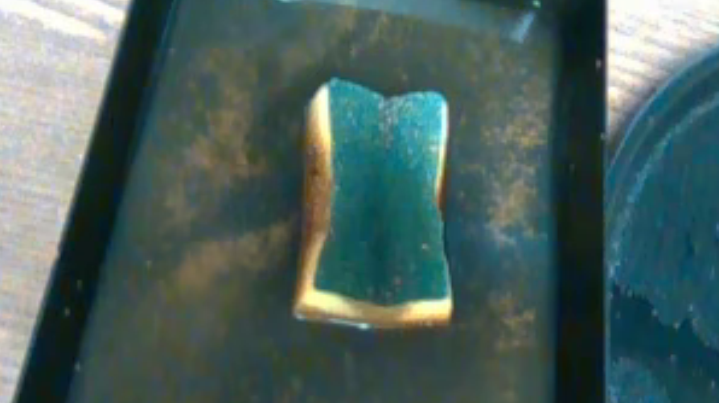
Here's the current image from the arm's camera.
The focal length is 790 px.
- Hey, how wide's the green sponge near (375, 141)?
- 2 inches.
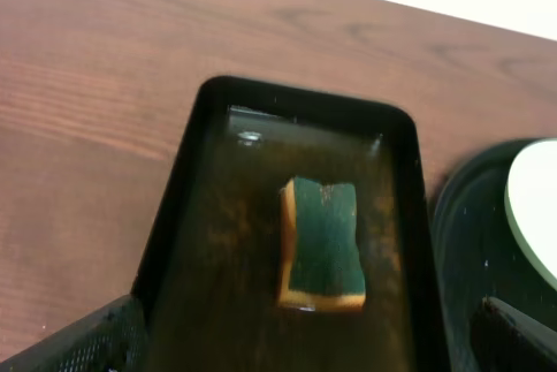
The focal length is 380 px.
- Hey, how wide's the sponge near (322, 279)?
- 2 inches.
